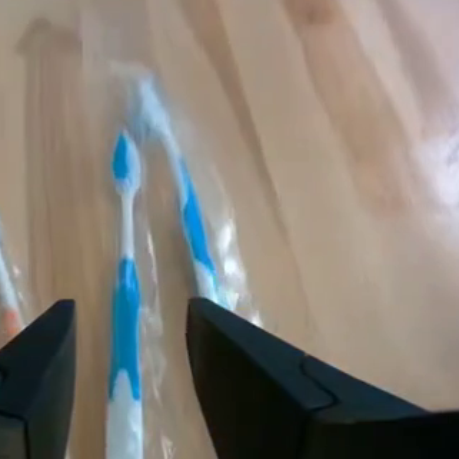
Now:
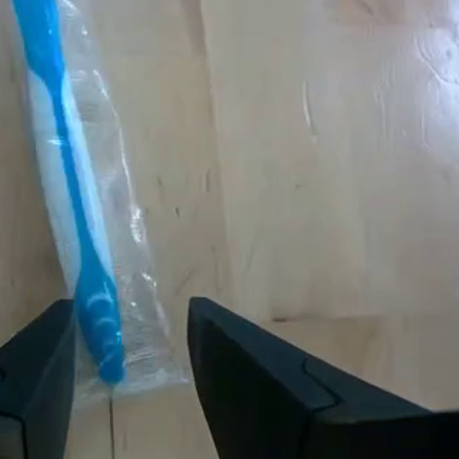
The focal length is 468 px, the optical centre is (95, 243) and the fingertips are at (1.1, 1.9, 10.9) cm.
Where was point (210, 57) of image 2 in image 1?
[293, 246]
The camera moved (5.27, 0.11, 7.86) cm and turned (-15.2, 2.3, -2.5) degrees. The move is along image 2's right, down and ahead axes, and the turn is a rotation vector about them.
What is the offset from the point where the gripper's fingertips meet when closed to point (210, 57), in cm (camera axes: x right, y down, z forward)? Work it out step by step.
In image 1: (293, 246)
Lens distortion: small
Without the rotation = (293, 246) rotated by (15.2, -2.3, 2.5) degrees = (279, 129)
Parallax in y = 129 - 57 = 72 px
Pixels from centre = 129 - 243 = -114 px
Depth = (focal length * move down - pixels from centre * move ahead) / parallax = (468 * 0.11 - (-114) * 7.86) / 72 = (51.48 - (-896.04)) / 72 = 947.52 / 72 = 13.2 cm
Right of the camera = (x - centre x) * depth / focal length = (210 - 95) * 13.2 / 468 = 3.2 cm
Down from the camera = (y - centre y) * depth / focal length = (57 - 243) * 13.2 / 468 = -5.2 cm
From the fingertips = (right, down, depth) - fingertips = (3.2, -5.2, 13.2) - (1.1, 1.9, 10.9) = (2.1, -7.1, 2.3) cm
Would the fingertips close on that exact spot? no
